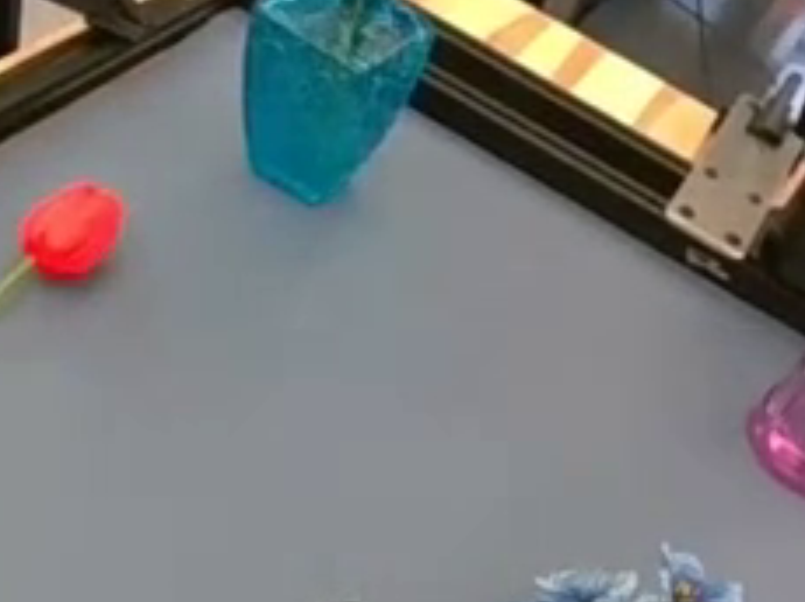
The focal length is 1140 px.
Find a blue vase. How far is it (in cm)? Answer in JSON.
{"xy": [337, 33], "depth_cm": 50.4}
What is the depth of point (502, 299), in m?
0.57
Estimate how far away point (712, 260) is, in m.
0.64
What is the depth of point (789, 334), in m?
0.63
